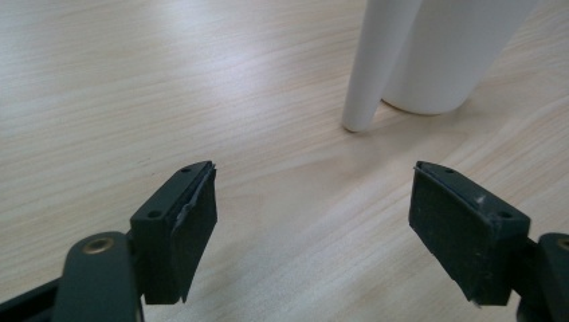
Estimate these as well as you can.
The distance between the lens and the handle near (376,69) is 13.9 cm.
The distance from the camera to pixel (19,79) exceeds that to pixel (53,259) by 6.7 cm.
The distance from the camera to pixel (328,232) comes out to 13.5 cm.
Pixel (427,266) is at a depth of 12.9 cm.
Pixel (299,23) lies at roughly 25.5 cm from the camera.
Given pixel (533,28) and pixel (192,286), the farther one from the lens is pixel (533,28).
Between pixel (299,23) and pixel (533,28), the distance is 22.4 cm.
